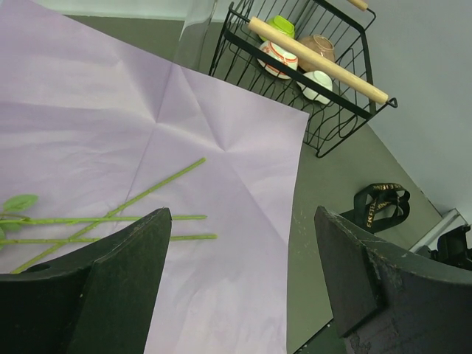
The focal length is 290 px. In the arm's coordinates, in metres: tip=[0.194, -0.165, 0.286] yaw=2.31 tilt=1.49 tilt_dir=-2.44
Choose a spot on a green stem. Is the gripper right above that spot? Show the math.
Green stem: at (51, 250)
Where the gripper would land: (157, 308)
Gap right in the picture ≈ -0.135 m
Gap up in the picture ≈ 0.053 m
Picture right, in the arm's axes = (cos(yaw), sin(yaw)) = (cos(2.31), sin(2.31)) = (-0.674, 0.739)
Picture up, in the arm's axes = (-sin(yaw), cos(yaw)) = (-0.739, -0.674)
Move = gap right · picture right + gap up · picture up = -0.135 · (-0.674, 0.739) + 0.053 · (-0.739, -0.674) = (0.052, -0.135) m
New position = tip + move = (0.194, -0.165) + (0.052, -0.135) = (0.246, -0.300) m
Length of the move = √(0.052² + (-0.135)²) = 0.145 m
Lined up (within 0.02 m)? 0.145 ≥ 0.02, so no
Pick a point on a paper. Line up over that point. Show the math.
Paper: at (102, 118)
Where the gripper would land: (157, 308)
Gap right in the picture ≈ -0.135 m
Gap up in the picture ≈ 0.271 m
Picture right, in the arm's axes = (cos(yaw), sin(yaw)) = (cos(2.31), sin(2.31)) = (-0.674, 0.739)
Picture up, in the arm's axes = (-sin(yaw), cos(yaw)) = (-0.739, -0.674)
Move = gap right · picture right + gap up · picture up = -0.135 · (-0.674, 0.739) + 0.271 · (-0.739, -0.674) = (-0.109, -0.282) m
New position = tip + move = (0.194, -0.165) + (-0.109, -0.282) = (0.085, -0.447) m
Length of the move = √((-0.109)² + (-0.282)²) = 0.302 m
Lined up before the move (within 0.02 m)? 0.302 ≥ 0.02, so no
